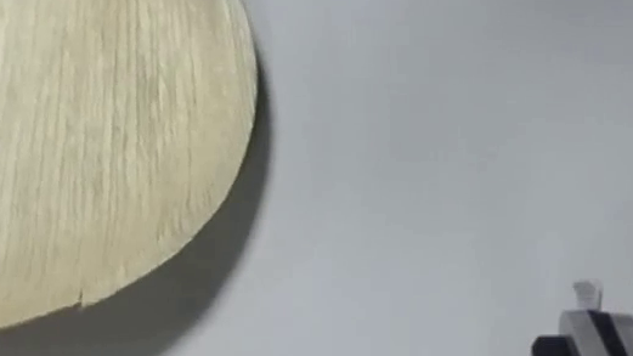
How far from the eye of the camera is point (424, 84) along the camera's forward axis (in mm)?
364

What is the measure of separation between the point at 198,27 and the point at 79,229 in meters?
0.094

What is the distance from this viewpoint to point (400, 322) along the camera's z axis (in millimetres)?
304

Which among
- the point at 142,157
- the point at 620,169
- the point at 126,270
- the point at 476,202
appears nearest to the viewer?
the point at 126,270

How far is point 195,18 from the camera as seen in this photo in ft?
1.118

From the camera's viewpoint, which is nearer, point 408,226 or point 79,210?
point 79,210

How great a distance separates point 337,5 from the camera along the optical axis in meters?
0.375

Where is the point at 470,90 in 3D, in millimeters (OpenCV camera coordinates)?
(69, -38, 367)

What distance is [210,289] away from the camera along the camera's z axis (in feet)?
0.974

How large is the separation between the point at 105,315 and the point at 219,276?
4.0 cm

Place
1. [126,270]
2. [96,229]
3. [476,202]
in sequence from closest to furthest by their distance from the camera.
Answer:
[126,270] < [96,229] < [476,202]

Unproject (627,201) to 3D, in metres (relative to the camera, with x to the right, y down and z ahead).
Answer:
(0.138, 0.010, 0.355)

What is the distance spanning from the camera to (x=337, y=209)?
32.3cm

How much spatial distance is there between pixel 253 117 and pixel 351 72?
0.062 meters

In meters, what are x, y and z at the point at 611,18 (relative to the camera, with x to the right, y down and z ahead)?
(0.148, -0.080, 0.411)

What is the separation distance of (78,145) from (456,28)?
0.173 m

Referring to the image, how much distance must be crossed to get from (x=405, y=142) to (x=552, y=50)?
3.88 inches

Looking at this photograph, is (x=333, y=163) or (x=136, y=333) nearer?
(x=136, y=333)

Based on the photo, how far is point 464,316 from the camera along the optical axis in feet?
1.018

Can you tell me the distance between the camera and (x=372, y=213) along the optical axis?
1.068ft

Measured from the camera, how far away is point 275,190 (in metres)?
0.322

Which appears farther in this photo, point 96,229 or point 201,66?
point 201,66

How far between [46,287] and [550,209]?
0.648 feet
